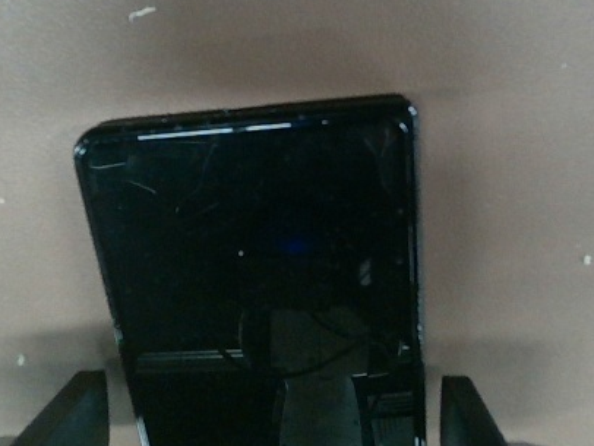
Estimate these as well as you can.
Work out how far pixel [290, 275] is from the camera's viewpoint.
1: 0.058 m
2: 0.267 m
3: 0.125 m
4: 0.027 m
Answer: 3
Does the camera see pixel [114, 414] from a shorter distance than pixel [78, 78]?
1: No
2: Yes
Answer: 1
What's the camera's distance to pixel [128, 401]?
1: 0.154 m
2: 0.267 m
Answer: 1
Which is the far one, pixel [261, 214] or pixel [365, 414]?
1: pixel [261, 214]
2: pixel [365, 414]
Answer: 2
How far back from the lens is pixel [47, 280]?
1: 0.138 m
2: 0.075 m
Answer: 1
